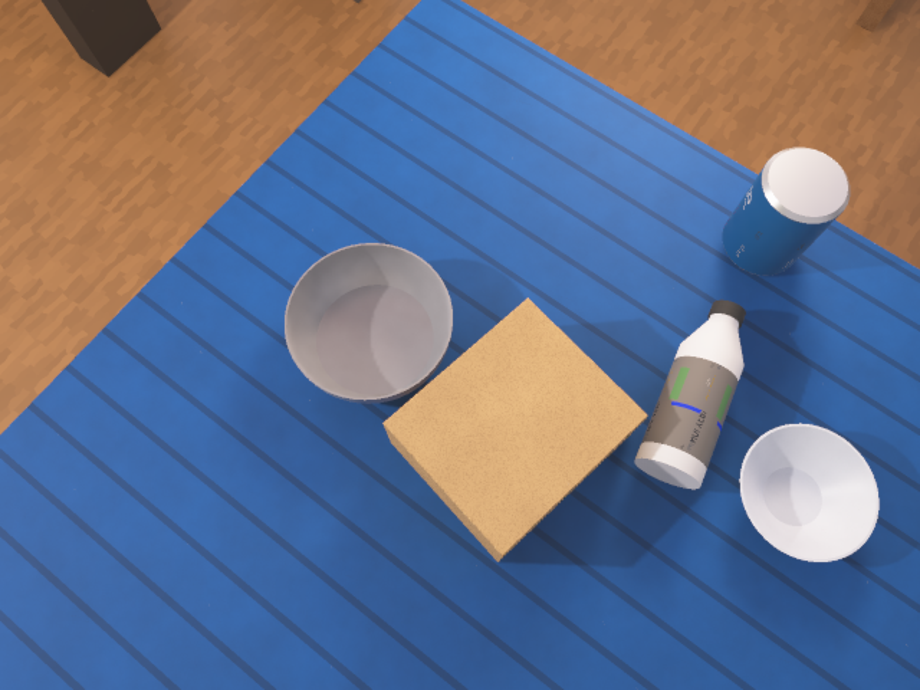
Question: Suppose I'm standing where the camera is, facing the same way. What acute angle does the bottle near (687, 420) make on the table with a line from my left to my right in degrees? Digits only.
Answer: 65

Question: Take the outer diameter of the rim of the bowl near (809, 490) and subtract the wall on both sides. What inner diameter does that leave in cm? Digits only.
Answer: 11

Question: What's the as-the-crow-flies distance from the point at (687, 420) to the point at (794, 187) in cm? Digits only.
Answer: 21

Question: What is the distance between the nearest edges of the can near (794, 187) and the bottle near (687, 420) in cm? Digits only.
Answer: 6

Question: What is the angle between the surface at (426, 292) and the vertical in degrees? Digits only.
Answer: 26

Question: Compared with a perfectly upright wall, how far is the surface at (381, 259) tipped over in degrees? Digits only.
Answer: 15

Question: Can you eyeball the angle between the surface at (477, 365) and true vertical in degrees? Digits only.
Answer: 90

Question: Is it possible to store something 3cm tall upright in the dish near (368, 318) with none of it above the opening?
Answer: yes

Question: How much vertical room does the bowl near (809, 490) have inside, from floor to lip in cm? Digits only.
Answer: 3

